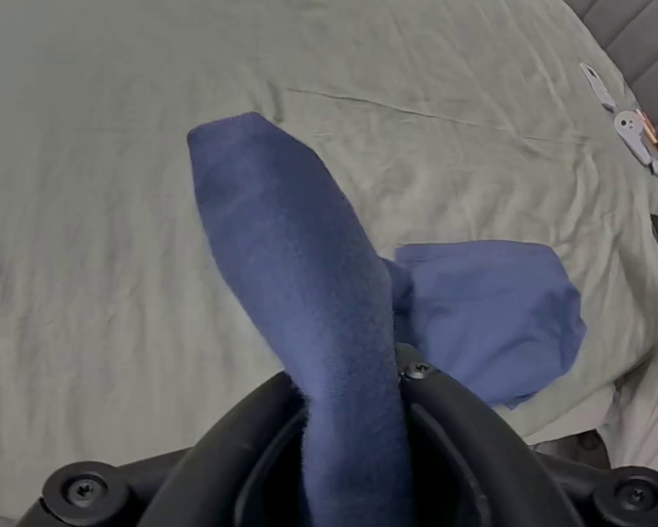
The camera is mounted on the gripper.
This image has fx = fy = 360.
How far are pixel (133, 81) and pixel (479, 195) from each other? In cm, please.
~38.1 centimeters
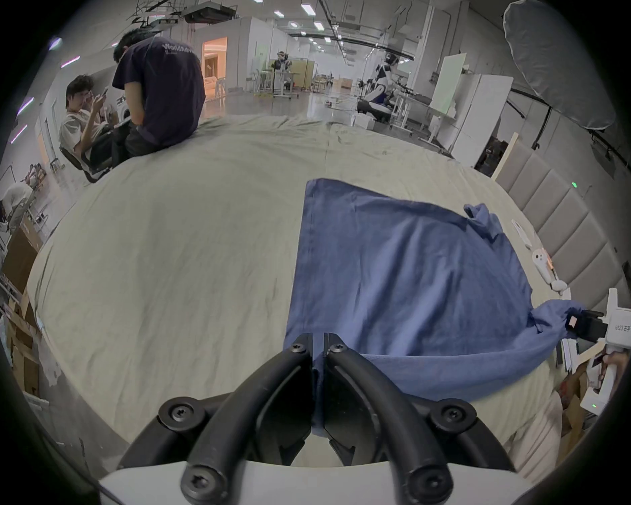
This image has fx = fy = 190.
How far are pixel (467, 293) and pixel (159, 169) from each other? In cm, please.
~79.7 centimeters
